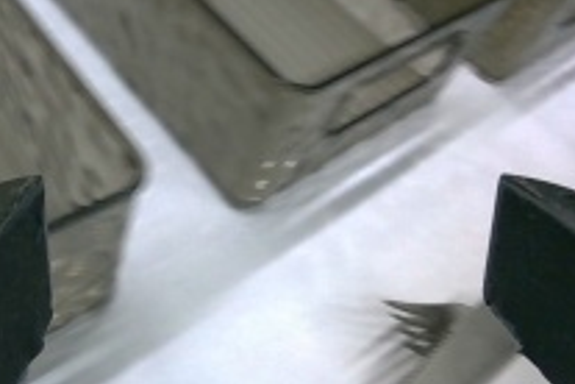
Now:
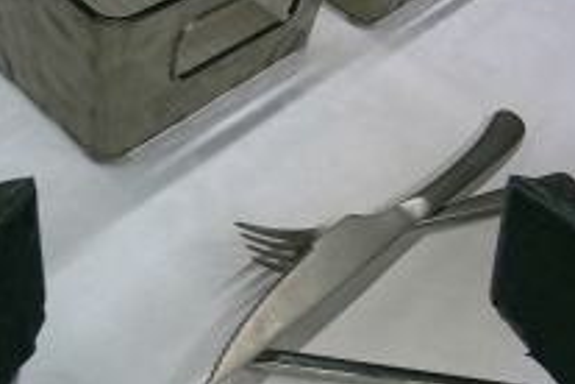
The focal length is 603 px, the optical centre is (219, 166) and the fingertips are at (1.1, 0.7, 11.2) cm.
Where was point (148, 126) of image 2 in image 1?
[288, 177]
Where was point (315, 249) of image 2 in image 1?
[452, 334]
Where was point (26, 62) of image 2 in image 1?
[175, 99]
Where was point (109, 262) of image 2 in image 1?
[246, 319]
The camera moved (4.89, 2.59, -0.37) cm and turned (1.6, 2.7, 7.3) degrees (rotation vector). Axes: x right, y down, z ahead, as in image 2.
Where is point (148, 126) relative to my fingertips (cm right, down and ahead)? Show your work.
In image 1: (288, 177)
Lens distortion: small
Corrected for the turn = (288, 177) rotated by (-1.6, -2.7, -7.3) degrees = (261, 187)
Parallax in x = 261 - 148 = 113 px
Pixels from centre = 261 - 219 = 42 px
Depth = (focal length * move right - pixels from centre * move ahead) / parallax = (603 * 4.89 - 42 * (-0.37)) / 113 = (2948.67 - (-15.54)) / 113 = 2964.21 / 113 = 26.2 cm
Right of the camera = (x - centre x) * depth / focal length = (148 - 219) * 26.2 / 603 = -3.1 cm
Down from the camera = (y - centre y) * depth / focal length = (126 - 166) * 26.2 / 603 = -1.7 cm
From the fingertips = (right, down, depth) - fingertips = (-3.1, -1.7, 26.2) - (1.1, 0.7, 11.2) = (-4.2, -2.4, 15.0) cm
Between the fingers? no
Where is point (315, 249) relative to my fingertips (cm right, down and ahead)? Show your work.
In image 1: (452, 334)
Lens distortion: small
Corrected for the turn = (452, 334) rotated by (-1.6, -2.7, -7.3) degrees = (442, 320)
Parallax in x = 442 - 315 = 127 px
Pixels from centre = 442 - 219 = 223 px
Depth = (focal length * move right - pixels from centre * move ahead) / parallax = (603 * 4.89 - 223 * (-0.37)) / 127 = (2948.67 - (-82.51)) / 127 = 3031.18 / 127 = 23.9 cm
Right of the camera = (x - centre x) * depth / focal length = (315 - 219) * 23.9 / 603 = 3.8 cm
Down from the camera = (y - centre y) * depth / focal length = (249 - 166) * 23.9 / 603 = 3.3 cm
From the fingertips = (right, down, depth) - fingertips = (3.8, 3.3, 23.9) - (1.1, 0.7, 11.2) = (2.7, 2.6, 12.7) cm
Between the fingers? no
